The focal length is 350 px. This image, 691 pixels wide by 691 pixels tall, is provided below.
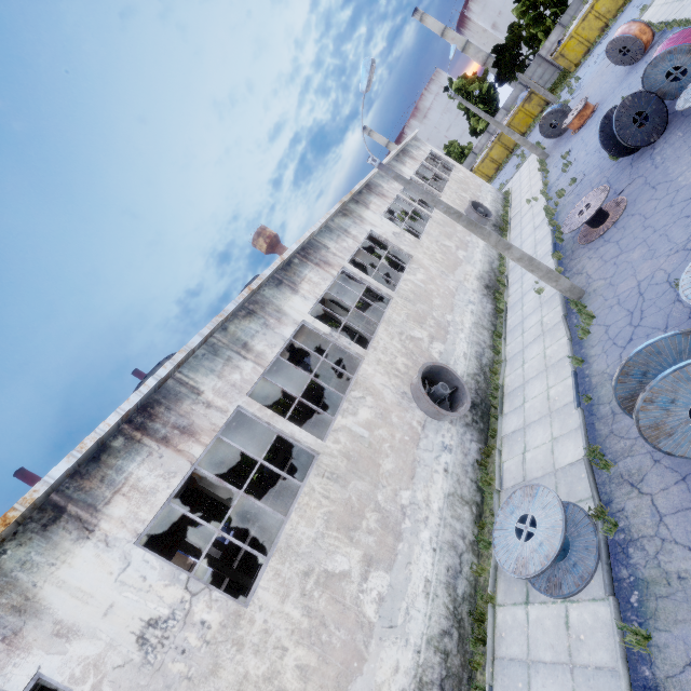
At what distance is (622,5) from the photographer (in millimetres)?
31297

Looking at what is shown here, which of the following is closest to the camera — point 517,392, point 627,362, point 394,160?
point 627,362

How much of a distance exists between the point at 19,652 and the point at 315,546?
17.2 ft

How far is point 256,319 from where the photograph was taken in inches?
453

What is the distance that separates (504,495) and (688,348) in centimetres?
627

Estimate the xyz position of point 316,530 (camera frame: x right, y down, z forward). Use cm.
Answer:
(-70, 452, 843)

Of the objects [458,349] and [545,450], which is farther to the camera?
[458,349]

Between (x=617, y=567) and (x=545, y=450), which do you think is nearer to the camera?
(x=617, y=567)

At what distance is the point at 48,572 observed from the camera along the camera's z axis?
20.4ft

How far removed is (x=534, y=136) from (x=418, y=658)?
42.6 m

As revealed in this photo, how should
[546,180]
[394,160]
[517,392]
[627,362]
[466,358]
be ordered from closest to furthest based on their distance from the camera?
1. [627,362]
2. [517,392]
3. [466,358]
4. [546,180]
5. [394,160]

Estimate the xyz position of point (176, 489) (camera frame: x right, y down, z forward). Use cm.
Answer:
(-385, 329, 788)

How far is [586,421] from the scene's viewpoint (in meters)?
9.03

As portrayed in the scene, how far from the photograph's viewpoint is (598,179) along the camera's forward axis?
53.6 feet

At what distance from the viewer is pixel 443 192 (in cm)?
2564

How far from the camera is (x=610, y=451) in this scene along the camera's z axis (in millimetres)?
7941

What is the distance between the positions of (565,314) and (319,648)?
12.5 m

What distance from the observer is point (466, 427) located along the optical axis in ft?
41.1

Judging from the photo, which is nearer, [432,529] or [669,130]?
[432,529]

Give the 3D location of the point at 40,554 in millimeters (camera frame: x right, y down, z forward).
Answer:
(-5559, 3808, 6297)

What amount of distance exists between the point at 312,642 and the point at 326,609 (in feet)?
2.05

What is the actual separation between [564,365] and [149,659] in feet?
41.3

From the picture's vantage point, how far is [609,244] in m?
12.6
